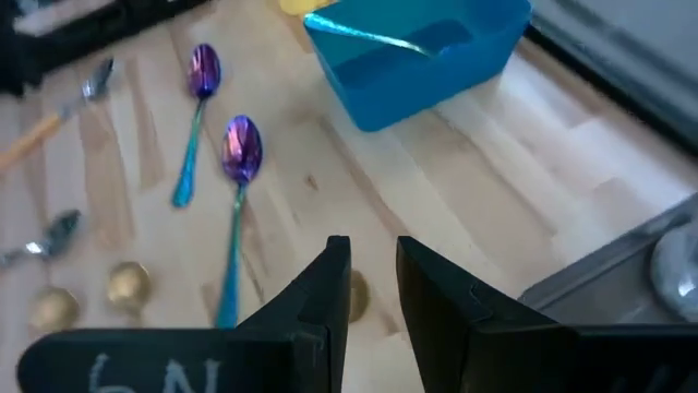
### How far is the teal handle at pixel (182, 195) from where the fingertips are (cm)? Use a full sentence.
The teal handle at pixel (182, 195) is located 29.8 cm from the end effector's fingertips.

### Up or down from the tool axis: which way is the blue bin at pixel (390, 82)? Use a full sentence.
In the gripper's own frame, the vertical direction toward the blue bin at pixel (390, 82) is up.

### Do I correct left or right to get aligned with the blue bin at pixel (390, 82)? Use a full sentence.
The side of the gripper that the blue bin at pixel (390, 82) is on is the right.

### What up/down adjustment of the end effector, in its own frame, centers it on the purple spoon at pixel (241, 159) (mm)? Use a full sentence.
In the gripper frame, the vertical correction needed to align with the purple spoon at pixel (241, 159) is 33 mm down.

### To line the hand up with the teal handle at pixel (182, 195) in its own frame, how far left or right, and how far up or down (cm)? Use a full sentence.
Aligning the claw with the teal handle at pixel (182, 195) in the tool frame takes 17.4 cm left and 7.1 cm down.

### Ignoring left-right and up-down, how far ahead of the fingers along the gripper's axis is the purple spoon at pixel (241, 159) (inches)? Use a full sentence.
Counting only the direction the gripper points, the purple spoon at pixel (241, 159) is ahead of the jaw tips by 9.0 in.

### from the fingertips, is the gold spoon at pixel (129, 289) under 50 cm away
yep

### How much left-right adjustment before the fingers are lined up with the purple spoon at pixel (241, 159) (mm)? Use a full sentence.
The TCP must translate sideways to align with the purple spoon at pixel (241, 159), by 110 mm left.

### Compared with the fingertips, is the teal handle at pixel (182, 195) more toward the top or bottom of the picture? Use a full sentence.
The teal handle at pixel (182, 195) is nearer the top of the picture than the fingertips.

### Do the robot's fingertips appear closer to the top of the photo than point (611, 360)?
Yep.

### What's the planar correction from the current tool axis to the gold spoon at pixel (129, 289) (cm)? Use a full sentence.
In the gripper's frame, pointing the fingers straight at the gold spoon at pixel (129, 289) calls for a shift of 19.4 cm left and 12.5 cm down.

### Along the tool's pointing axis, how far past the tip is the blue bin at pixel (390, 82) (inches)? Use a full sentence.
The forward distance from the fingertips along the approach axis to the blue bin at pixel (390, 82) is 8.6 in.

